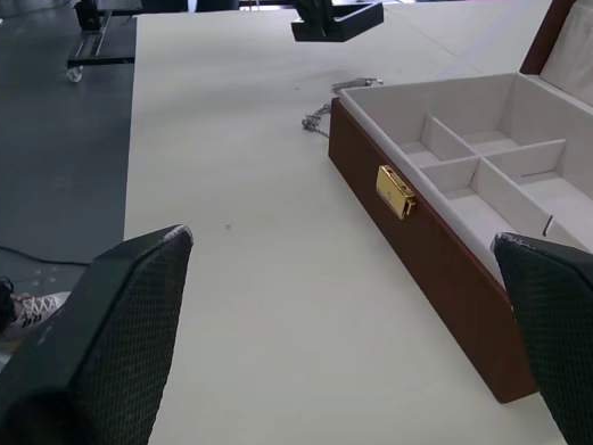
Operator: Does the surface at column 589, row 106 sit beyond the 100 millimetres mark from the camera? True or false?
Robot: True.
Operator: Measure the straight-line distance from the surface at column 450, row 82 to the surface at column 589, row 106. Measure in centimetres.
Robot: Around 10.3 centimetres, point to point.
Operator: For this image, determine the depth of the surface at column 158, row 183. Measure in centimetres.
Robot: Somewhere near 32.6 centimetres.
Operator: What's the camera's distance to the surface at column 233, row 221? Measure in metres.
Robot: Depth: 0.295 metres.
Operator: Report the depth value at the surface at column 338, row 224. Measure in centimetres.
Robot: Roughly 29.3 centimetres from the viewpoint.
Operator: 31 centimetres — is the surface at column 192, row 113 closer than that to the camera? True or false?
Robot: False.
